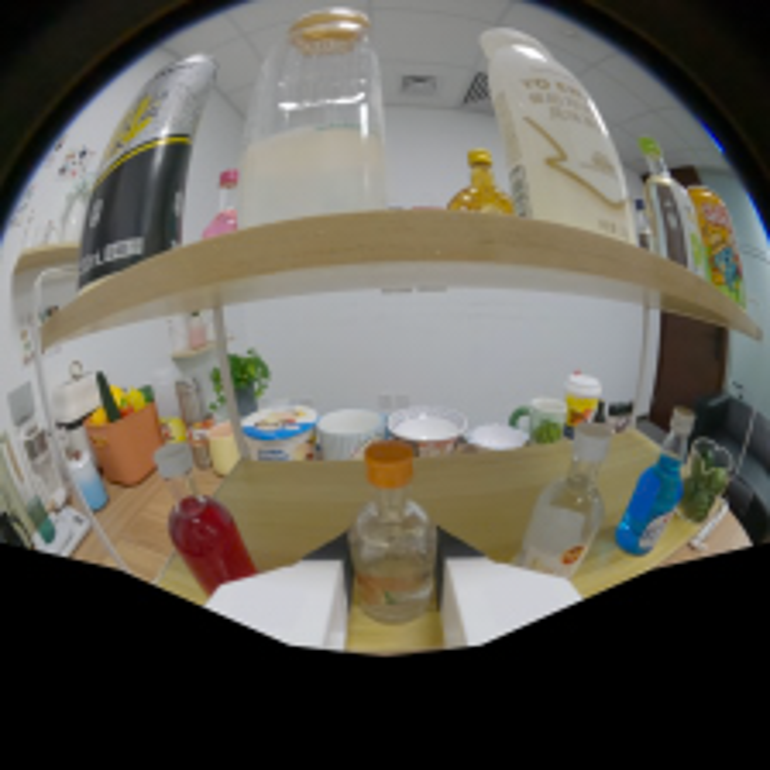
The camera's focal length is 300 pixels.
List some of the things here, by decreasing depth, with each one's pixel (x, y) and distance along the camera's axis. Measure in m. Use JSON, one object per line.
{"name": "potted green plant", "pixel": [249, 372], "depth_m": 1.218}
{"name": "clear glass bottle", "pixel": [197, 331], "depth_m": 1.149}
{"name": "white bowl", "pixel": [348, 421], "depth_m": 0.575}
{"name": "white bowl", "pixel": [493, 434], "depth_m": 0.574}
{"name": "green mug", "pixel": [544, 417], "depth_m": 0.541}
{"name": "clear glass bottle", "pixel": [225, 221], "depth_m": 0.165}
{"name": "small yellow bottle", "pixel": [482, 194], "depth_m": 0.162}
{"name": "red liquid bottle", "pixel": [207, 537], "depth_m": 0.107}
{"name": "clear glass bottle", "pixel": [565, 520], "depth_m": 0.106}

